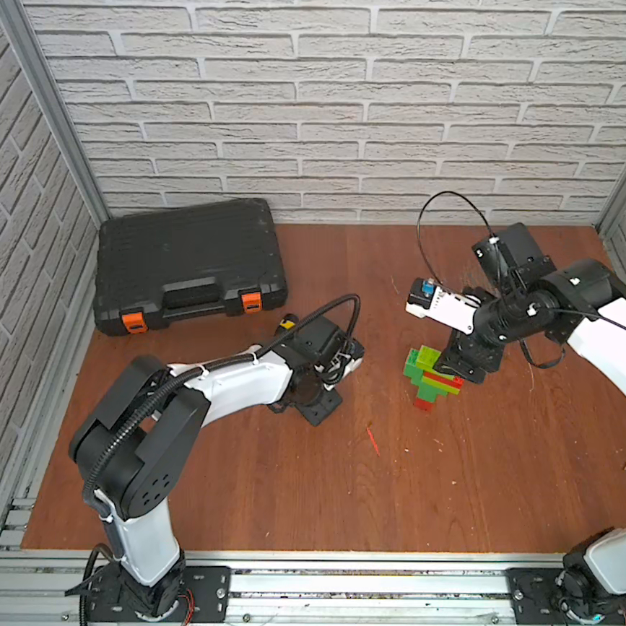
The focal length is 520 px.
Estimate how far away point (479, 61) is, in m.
0.97
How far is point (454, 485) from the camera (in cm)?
86.1
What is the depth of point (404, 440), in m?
0.91
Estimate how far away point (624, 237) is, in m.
1.21
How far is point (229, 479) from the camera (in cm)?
86.4
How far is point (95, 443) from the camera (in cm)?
49.2
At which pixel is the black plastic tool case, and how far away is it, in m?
(161, 269), 1.046 m
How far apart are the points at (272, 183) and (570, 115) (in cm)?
64.0
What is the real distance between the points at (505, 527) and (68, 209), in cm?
103.3
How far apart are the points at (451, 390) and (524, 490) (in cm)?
20.5
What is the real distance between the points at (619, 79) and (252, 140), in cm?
72.7
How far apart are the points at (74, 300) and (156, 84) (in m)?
0.50
